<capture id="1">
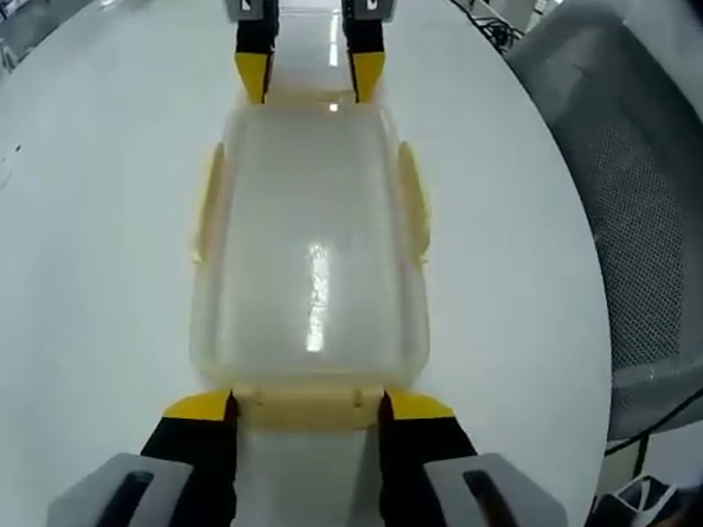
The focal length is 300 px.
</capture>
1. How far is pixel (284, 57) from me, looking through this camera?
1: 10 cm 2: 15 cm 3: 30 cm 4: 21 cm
4
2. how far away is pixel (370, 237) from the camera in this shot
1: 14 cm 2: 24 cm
1
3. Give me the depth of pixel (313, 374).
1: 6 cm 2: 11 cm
2
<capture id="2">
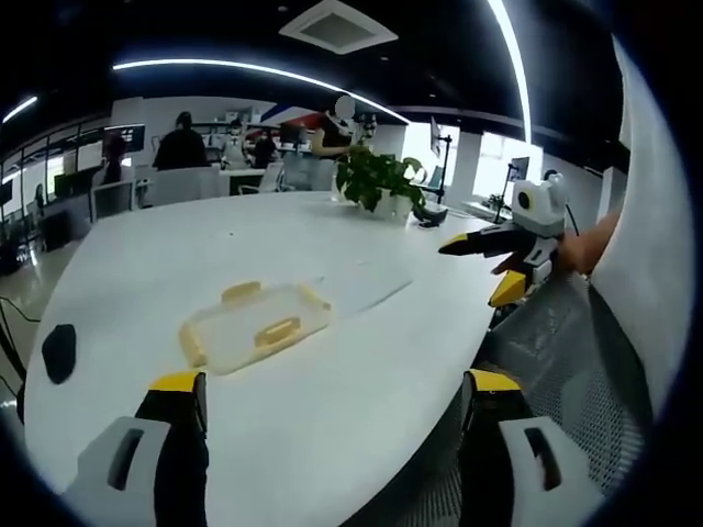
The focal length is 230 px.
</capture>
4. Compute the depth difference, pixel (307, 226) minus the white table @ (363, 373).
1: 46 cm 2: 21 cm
1
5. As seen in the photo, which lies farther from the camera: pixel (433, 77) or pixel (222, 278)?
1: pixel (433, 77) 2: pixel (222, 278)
1
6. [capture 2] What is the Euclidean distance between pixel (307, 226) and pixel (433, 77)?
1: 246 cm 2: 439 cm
2
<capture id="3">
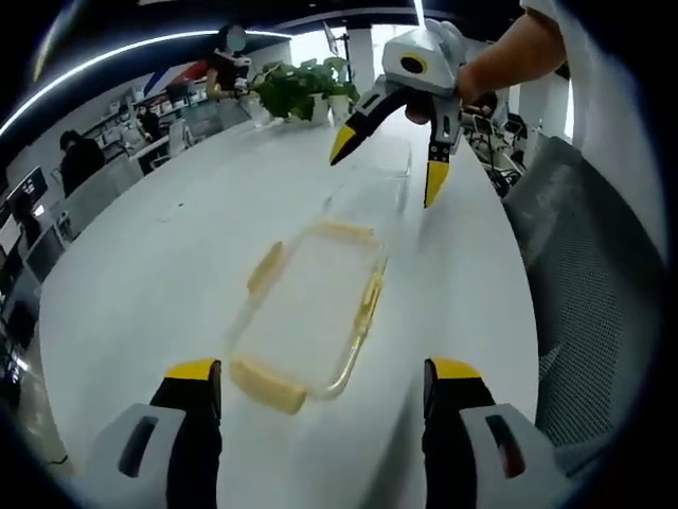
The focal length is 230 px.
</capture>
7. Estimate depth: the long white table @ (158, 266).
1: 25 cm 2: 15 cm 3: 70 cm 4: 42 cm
1
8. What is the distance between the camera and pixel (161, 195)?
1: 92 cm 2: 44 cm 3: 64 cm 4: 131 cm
2
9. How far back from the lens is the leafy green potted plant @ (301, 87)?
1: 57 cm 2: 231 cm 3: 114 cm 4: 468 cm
1
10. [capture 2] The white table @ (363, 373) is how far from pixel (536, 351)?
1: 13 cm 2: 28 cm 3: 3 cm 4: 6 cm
2
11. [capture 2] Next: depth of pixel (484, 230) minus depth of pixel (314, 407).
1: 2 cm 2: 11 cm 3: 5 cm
2
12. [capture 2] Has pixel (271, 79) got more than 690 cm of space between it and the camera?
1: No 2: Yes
1
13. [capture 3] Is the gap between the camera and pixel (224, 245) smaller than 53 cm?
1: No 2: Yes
2
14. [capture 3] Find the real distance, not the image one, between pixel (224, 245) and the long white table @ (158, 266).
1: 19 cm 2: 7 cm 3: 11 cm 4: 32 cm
3
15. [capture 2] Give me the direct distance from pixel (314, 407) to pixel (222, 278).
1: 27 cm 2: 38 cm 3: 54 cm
1
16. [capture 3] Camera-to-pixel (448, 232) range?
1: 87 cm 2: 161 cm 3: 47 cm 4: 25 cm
4
